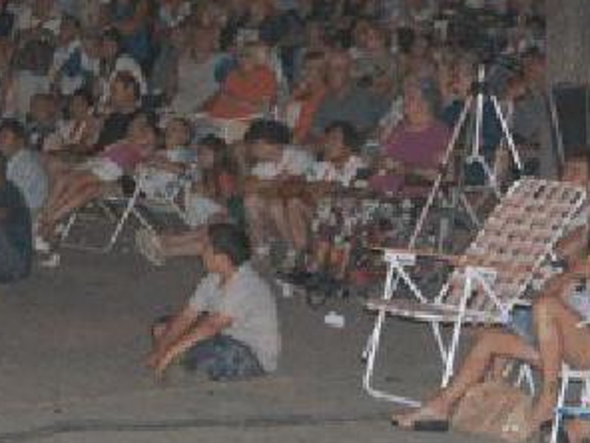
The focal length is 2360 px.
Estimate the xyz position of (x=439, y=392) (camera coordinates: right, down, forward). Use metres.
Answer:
(0.56, 0.66, 9.20)

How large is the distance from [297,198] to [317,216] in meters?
0.18

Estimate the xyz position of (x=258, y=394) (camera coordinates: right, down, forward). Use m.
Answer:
(-0.15, 0.72, 9.90)

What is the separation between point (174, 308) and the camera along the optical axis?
1222 cm

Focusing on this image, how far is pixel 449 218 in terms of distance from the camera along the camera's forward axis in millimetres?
12623

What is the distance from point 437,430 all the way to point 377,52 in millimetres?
6252

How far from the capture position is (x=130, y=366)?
10577 millimetres

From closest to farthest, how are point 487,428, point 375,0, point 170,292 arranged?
point 487,428 < point 170,292 < point 375,0

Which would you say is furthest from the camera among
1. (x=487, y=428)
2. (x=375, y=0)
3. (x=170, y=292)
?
(x=375, y=0)

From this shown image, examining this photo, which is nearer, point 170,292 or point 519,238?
point 519,238

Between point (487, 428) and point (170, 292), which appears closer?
point (487, 428)

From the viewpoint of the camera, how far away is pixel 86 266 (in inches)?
542

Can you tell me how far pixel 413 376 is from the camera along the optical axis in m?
10.4

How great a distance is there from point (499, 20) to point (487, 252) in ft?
29.6

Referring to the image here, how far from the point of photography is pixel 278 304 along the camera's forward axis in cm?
1252

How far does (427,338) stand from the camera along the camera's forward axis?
37.6ft

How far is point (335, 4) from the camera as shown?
1897 centimetres

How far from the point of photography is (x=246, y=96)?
48.5ft

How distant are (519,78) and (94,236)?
3065 millimetres

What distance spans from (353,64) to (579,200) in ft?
15.4

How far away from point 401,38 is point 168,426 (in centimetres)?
650

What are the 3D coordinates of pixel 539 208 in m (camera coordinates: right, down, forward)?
(1.05, -0.06, 10.16)

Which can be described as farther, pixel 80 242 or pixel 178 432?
pixel 80 242
